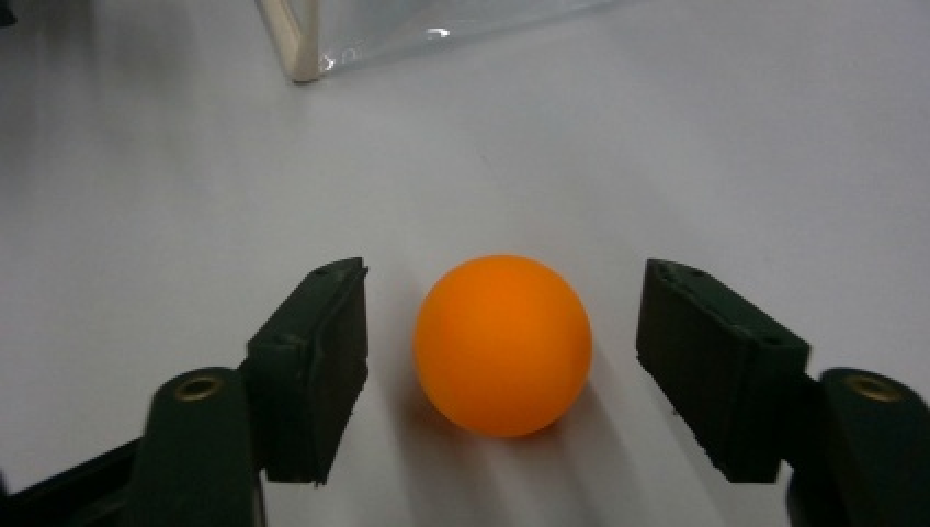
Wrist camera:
the ball near <503, 343> measured width ... 0.038 m
depth at the ball near <503, 343> ... 0.092 m
